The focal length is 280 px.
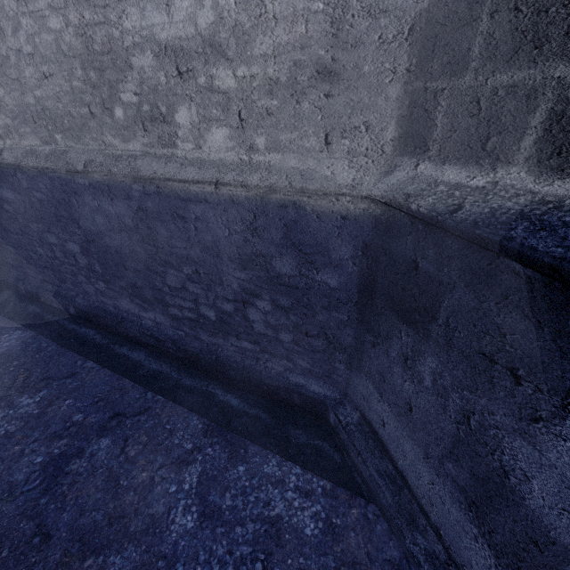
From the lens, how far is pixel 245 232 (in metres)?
2.24

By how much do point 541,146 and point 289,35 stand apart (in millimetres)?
1434

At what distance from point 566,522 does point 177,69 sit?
316cm

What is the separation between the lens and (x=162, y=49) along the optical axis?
2.01 meters

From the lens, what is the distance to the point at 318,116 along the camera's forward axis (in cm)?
177

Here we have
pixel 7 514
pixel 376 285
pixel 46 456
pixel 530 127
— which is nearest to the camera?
pixel 530 127

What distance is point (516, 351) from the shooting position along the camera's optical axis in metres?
1.12

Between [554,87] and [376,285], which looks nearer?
[554,87]

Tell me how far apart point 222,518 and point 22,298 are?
5033 mm

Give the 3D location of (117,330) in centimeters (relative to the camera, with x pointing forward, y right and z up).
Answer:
(405, -238, -65)

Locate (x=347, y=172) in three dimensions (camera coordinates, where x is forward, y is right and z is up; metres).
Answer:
(1.83, 0.40, 0.72)

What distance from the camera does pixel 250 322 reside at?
2.83 meters

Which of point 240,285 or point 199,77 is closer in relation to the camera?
point 199,77

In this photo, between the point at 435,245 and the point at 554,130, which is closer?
the point at 554,130

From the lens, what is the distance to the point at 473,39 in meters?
1.17

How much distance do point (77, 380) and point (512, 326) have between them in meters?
4.41

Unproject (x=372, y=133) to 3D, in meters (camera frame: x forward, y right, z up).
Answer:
(1.68, 0.52, 0.89)

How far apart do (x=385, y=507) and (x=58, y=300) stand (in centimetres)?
507

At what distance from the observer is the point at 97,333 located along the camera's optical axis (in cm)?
420

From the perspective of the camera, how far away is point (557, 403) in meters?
1.02

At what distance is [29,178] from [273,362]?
345 centimetres

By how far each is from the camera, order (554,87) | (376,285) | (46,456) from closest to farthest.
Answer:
1. (554,87)
2. (376,285)
3. (46,456)

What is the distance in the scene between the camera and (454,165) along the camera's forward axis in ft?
4.34
